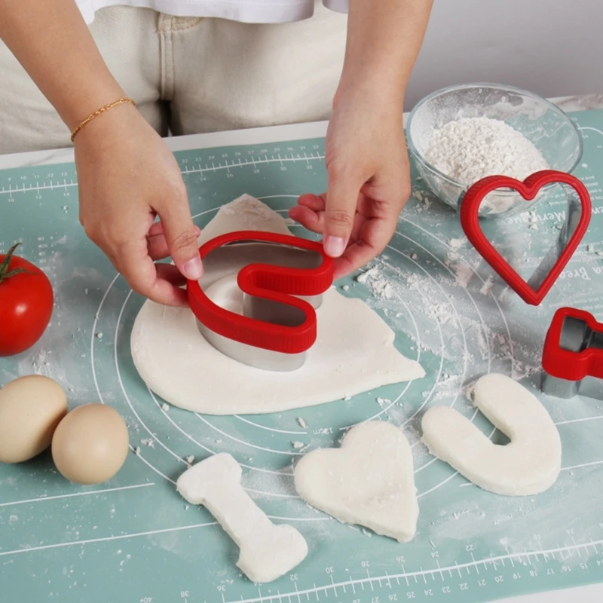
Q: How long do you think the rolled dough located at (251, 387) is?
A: 200 mm
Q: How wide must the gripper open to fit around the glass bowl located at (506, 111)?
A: 140 mm
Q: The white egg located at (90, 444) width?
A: 46 mm
